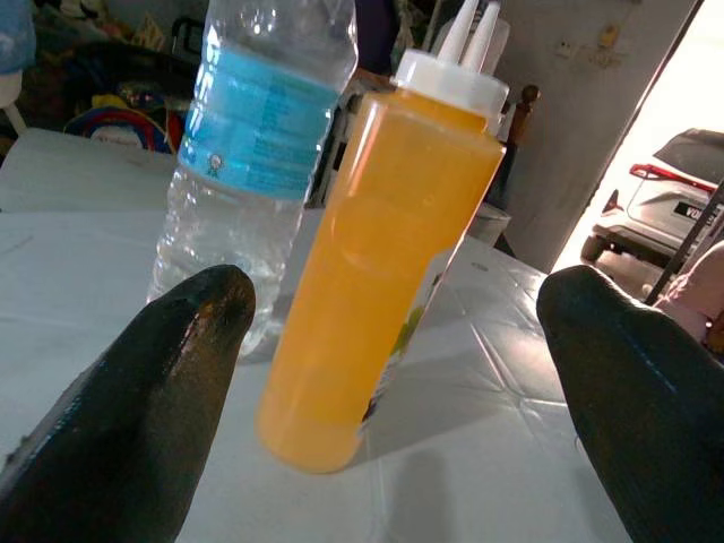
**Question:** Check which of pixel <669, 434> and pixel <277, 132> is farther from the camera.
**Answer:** pixel <277, 132>

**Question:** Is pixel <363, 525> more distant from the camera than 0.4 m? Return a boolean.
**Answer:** False

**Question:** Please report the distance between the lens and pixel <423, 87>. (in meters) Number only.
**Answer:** 0.147

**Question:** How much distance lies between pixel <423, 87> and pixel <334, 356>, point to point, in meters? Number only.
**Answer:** 0.101

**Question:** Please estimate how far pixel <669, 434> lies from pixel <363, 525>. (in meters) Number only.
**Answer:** 0.141

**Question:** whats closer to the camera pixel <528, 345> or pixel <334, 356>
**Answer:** pixel <334, 356>

